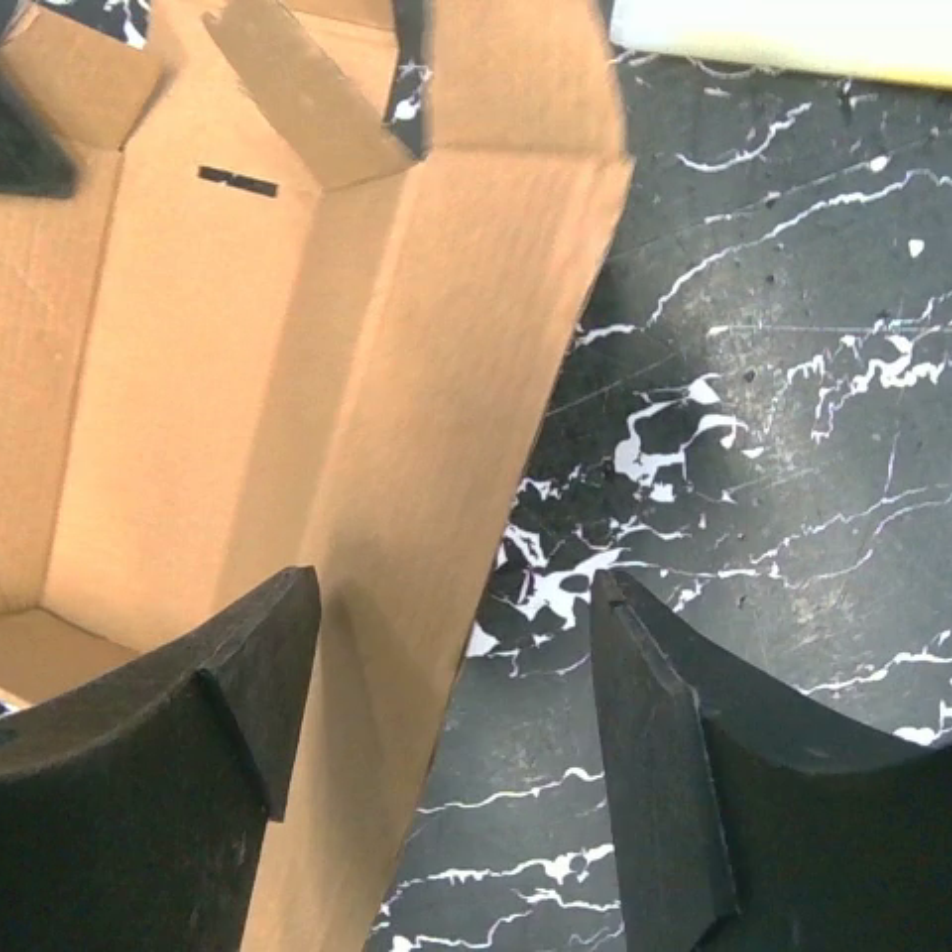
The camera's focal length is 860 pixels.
Which is it in the photo: is the paper box at pixel (x=254, y=342) to the left or to the right of the white cylinder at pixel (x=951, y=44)? Format: JSON Answer: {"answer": "left"}
Would moving the gripper ahead by 9 inches carry its fingertips past the white cylinder? Format: JSON Answer: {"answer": true}
If the white cylinder were slid to the paper box at pixel (x=254, y=342), which way would it move in the image, down or up? Format: JSON Answer: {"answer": "down"}
